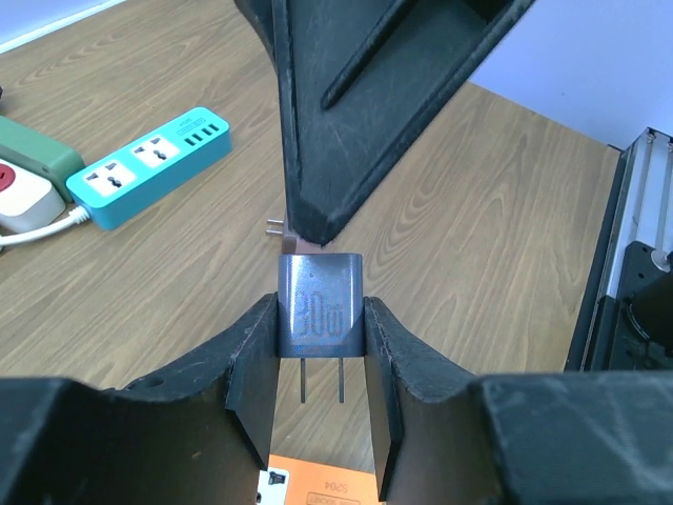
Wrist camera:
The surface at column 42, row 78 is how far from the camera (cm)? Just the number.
47.0
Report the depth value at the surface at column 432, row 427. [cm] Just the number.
3.2
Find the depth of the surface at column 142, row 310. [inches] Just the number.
13.2
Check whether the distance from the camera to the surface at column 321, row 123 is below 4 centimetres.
No.
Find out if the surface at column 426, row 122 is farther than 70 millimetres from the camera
Yes.
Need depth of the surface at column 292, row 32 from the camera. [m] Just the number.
0.104
